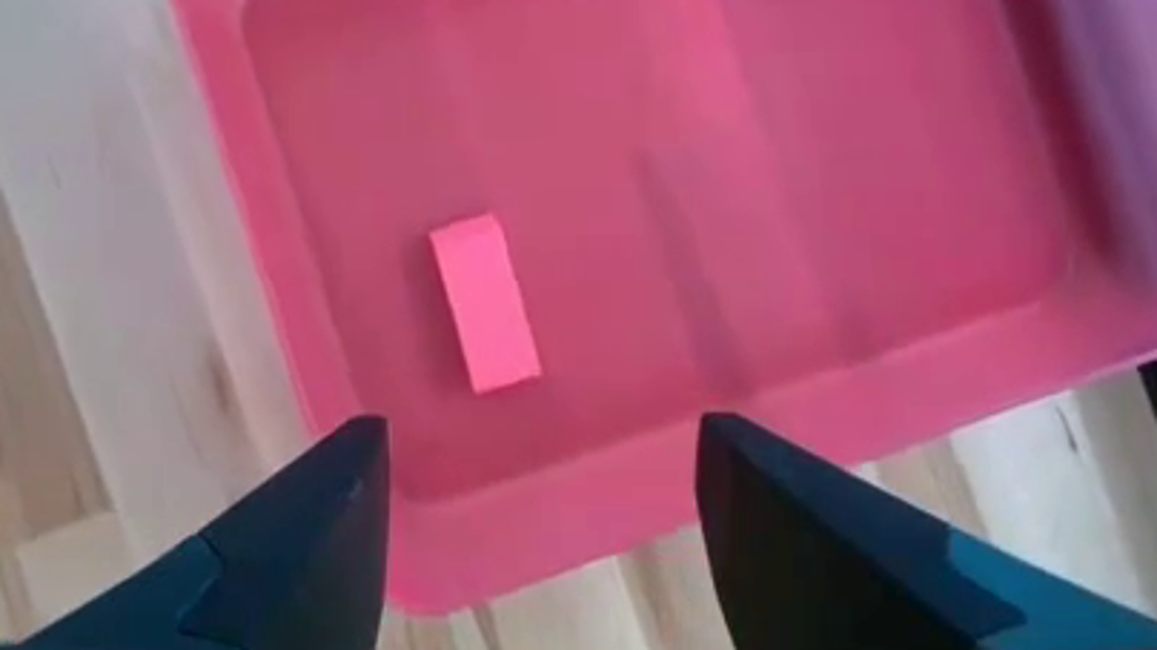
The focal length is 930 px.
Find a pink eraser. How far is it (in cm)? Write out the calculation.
Position in the image: (471, 244)
Endpoints: (462, 220), (509, 386)
Size in the image = sqrt((509 - 462)^2 + (386 - 220)^2) = 173 px
True size: about 5.1 cm
Depth = focal length * true size / size in the image = 930 * 5.1 / 173 = 27.4 cm
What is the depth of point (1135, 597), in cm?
30.3
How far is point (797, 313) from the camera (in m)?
0.294
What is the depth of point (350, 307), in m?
0.279
